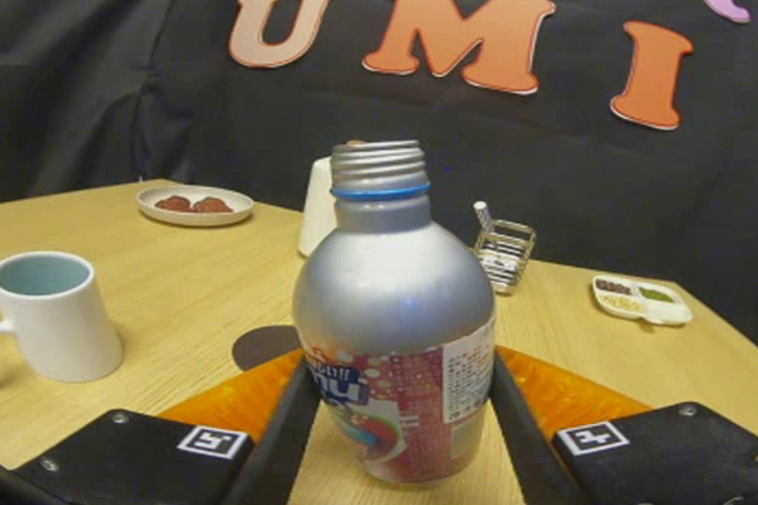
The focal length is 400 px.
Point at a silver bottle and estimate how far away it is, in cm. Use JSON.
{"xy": [395, 321], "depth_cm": 10.0}
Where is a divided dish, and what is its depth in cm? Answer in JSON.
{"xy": [642, 299], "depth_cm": 53.8}
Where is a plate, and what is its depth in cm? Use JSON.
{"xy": [195, 205], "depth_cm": 64.2}
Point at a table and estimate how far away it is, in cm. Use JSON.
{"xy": [172, 297], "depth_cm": 35.4}
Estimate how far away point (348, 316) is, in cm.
10.2
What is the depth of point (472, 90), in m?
0.751
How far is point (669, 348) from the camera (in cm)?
40.3
